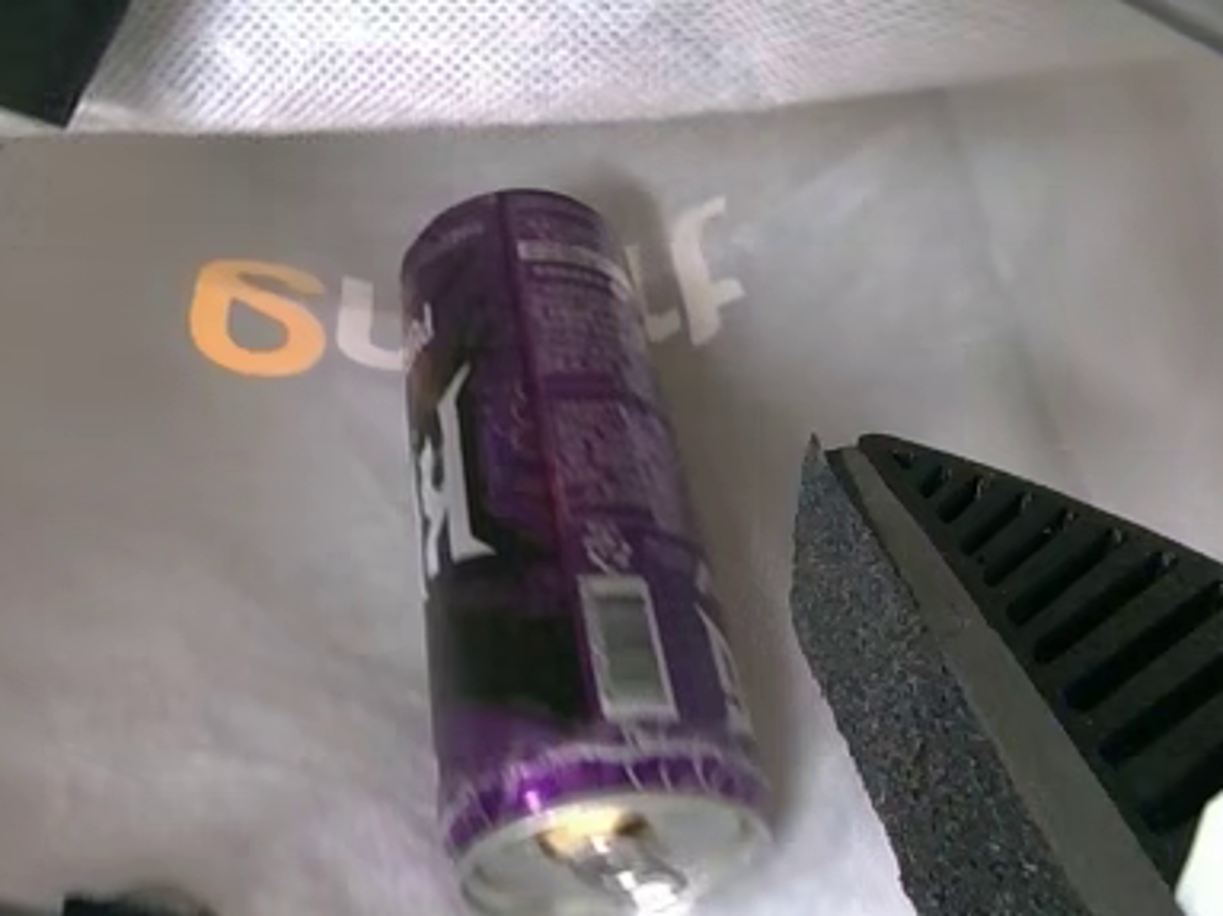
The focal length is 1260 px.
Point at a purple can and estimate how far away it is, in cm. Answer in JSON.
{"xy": [592, 732], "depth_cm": 20.8}
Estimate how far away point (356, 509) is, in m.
0.292
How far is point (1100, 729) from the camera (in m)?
0.075
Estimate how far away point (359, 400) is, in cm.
31.3
